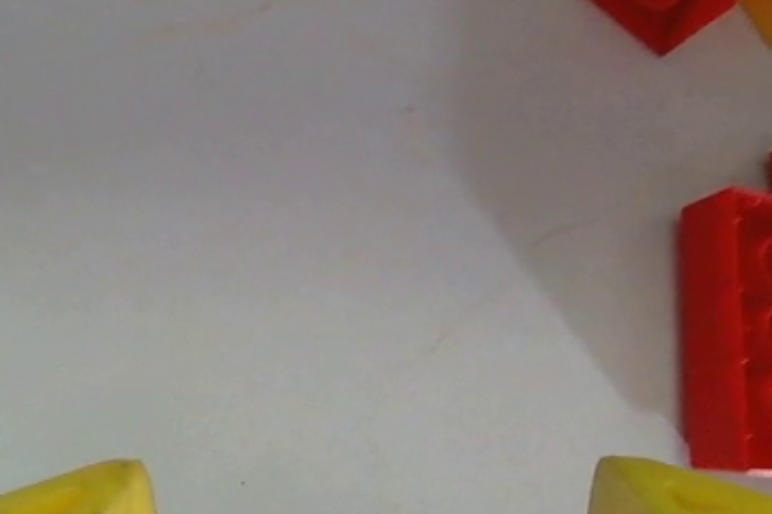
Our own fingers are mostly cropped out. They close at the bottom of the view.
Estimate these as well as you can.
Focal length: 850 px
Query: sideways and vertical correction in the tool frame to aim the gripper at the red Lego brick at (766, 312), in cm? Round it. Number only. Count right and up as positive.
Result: (9, -4)
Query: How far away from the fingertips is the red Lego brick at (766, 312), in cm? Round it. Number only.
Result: 13
